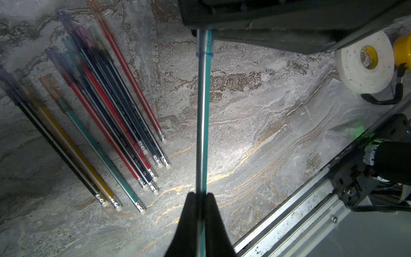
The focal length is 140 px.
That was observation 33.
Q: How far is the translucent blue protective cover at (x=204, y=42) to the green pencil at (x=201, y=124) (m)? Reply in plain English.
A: The direct distance between the translucent blue protective cover at (x=204, y=42) and the green pencil at (x=201, y=124) works out to 0.044 metres.
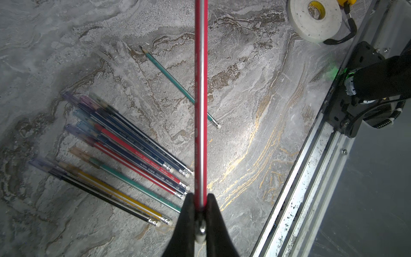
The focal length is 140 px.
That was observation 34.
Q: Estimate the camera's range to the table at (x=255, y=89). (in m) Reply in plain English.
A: The photo places the table at (x=255, y=89) at a depth of 0.268 metres.
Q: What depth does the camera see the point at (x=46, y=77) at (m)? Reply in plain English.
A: From the lens, the point at (x=46, y=77) is about 0.217 metres away.
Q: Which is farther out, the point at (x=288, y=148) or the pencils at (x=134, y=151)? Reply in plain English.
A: Of the point at (x=288, y=148) and the pencils at (x=134, y=151), the camera is farther from the point at (x=288, y=148).
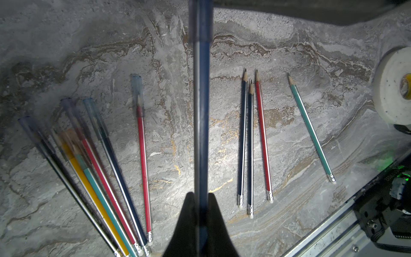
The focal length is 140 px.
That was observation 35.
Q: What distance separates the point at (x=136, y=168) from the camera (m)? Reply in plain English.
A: In this image, the depth of the point at (x=136, y=168) is roughly 0.184 metres.
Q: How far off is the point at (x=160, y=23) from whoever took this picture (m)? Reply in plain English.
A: From the lens, the point at (x=160, y=23) is about 0.178 metres away.
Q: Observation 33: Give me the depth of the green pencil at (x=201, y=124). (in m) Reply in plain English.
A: The green pencil at (x=201, y=124) sits 0.089 metres from the camera.
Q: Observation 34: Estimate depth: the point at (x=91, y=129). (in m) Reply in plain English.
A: The photo places the point at (x=91, y=129) at a depth of 0.216 metres.
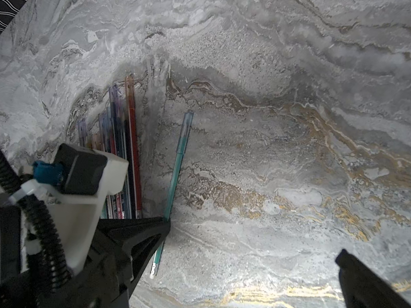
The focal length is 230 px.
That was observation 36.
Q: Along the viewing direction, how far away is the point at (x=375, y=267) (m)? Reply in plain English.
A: Looking through the camera, the point at (x=375, y=267) is about 0.164 metres away.
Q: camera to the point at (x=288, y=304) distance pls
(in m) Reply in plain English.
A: The point at (x=288, y=304) has a depth from the camera of 0.202 metres.
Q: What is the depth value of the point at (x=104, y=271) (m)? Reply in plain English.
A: The camera is separated from the point at (x=104, y=271) by 0.097 metres.
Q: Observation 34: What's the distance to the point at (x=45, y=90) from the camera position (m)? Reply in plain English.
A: The point at (x=45, y=90) has a depth from the camera of 0.214 metres.
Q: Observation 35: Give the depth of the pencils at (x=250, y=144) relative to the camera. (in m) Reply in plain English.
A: The depth of the pencils at (x=250, y=144) is 0.204 metres.
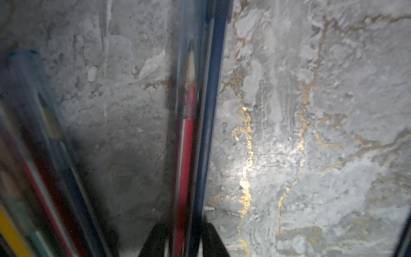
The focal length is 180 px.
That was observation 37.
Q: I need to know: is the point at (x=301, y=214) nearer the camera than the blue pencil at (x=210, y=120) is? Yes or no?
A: no
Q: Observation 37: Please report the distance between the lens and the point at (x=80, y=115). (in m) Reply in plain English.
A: Looking through the camera, the point at (x=80, y=115) is about 0.077 metres away.
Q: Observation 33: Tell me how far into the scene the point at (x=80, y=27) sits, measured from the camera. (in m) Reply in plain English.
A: From the lens, the point at (x=80, y=27) is about 0.185 metres away.
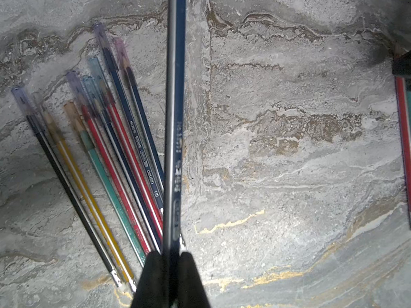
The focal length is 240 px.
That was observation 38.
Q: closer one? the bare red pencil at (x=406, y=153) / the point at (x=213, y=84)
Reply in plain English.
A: Looking at the bare red pencil at (x=406, y=153) and the point at (x=213, y=84), what sits nearer the lens is the point at (x=213, y=84).
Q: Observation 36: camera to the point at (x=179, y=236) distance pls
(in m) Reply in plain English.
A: The distance from the camera to the point at (x=179, y=236) is 0.278 metres.
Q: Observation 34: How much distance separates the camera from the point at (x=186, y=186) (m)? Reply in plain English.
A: Along the camera's viewing axis, the point at (x=186, y=186) is 0.229 metres out.
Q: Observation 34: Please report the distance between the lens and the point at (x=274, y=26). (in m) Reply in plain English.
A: Seen from the camera, the point at (x=274, y=26) lies at a depth of 0.290 metres.
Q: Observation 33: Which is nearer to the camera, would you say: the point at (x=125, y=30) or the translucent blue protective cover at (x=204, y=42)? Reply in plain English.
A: Measured from the camera, the closer of the point at (x=125, y=30) and the translucent blue protective cover at (x=204, y=42) is the translucent blue protective cover at (x=204, y=42).
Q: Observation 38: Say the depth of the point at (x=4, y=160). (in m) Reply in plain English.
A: The point at (x=4, y=160) appears at a camera distance of 0.196 metres.
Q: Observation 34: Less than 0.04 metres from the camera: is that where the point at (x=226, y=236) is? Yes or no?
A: no
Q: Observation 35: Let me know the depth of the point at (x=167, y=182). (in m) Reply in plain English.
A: In camera coordinates, the point at (x=167, y=182) has a depth of 0.192 metres.
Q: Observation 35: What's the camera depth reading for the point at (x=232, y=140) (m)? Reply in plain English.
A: The camera sees the point at (x=232, y=140) at a depth of 0.205 metres.
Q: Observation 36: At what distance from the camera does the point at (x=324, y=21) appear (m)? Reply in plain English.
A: The estimated depth of the point at (x=324, y=21) from the camera is 0.188 metres.
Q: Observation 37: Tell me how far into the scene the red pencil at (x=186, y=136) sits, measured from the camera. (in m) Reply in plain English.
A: Measured from the camera, the red pencil at (x=186, y=136) is 0.080 metres away.
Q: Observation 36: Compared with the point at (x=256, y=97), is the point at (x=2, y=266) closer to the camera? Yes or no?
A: no
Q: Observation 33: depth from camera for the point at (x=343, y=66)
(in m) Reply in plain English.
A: Looking through the camera, the point at (x=343, y=66) is about 0.249 metres away.
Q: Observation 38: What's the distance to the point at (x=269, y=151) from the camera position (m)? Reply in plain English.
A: In camera coordinates, the point at (x=269, y=151) has a depth of 0.245 metres.
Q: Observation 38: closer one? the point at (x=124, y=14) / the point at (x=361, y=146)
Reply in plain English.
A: Of the two, the point at (x=124, y=14) and the point at (x=361, y=146), the one nearest the camera is the point at (x=124, y=14).
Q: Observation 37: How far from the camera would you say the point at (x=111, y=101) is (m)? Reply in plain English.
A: From the lens, the point at (x=111, y=101) is about 0.077 metres away.
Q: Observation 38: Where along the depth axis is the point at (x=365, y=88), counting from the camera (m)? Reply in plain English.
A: The distance from the camera to the point at (x=365, y=88) is 0.267 metres.
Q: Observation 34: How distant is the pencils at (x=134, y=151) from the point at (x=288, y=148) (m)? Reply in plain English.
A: The actual distance between the point at (x=288, y=148) and the pencils at (x=134, y=151) is close to 0.269 metres.
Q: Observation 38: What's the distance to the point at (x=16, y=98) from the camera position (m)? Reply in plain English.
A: As far as I can tell, the point at (x=16, y=98) is 0.196 metres from the camera.
